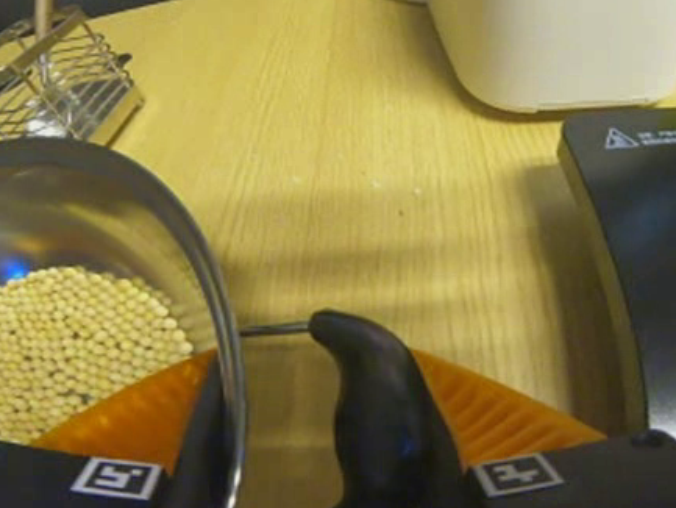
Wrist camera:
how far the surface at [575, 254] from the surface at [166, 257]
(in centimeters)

17.2 cm.

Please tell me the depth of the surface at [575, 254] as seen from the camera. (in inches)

7.5 in.

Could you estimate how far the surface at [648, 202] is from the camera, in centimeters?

14.5 cm.

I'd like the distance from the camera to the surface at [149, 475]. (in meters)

0.071 m.

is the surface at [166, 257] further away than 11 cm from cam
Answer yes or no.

Yes.

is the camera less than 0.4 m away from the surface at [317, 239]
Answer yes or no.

Yes.

